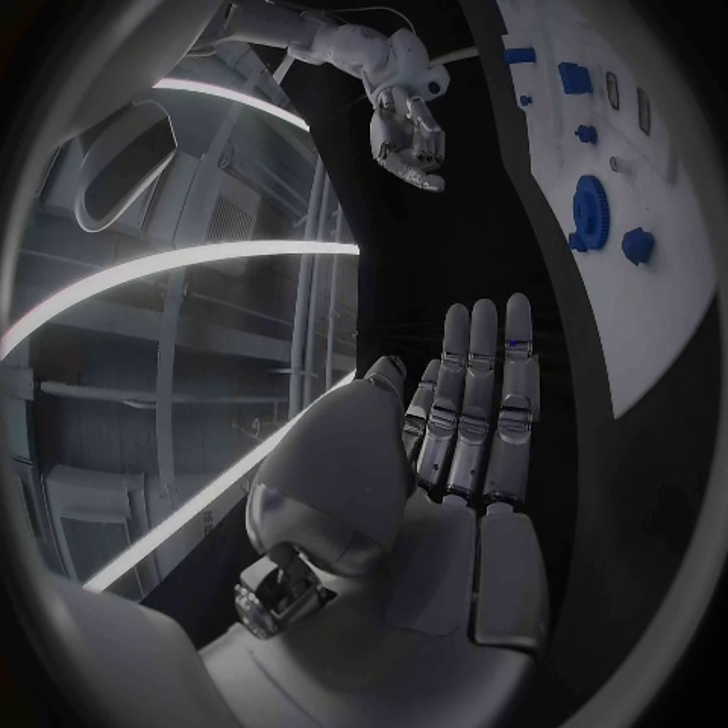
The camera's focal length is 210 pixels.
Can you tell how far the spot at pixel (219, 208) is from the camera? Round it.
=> 1.8 meters
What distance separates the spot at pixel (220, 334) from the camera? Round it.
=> 1.7 meters
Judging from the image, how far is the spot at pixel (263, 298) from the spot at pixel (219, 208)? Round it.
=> 1.0 meters
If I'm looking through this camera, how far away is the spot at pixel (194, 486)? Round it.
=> 1.6 meters
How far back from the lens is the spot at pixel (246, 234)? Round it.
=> 2.1 meters
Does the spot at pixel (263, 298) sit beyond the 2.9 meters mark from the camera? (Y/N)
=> N
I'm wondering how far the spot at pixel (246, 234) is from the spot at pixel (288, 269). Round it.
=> 0.7 meters
